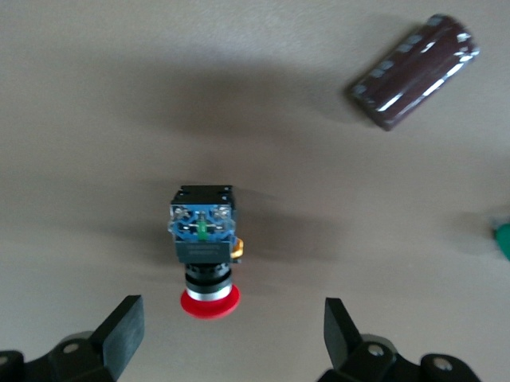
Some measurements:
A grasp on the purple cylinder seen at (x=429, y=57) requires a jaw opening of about 3 cm.
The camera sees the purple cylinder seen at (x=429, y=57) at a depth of 14 cm.
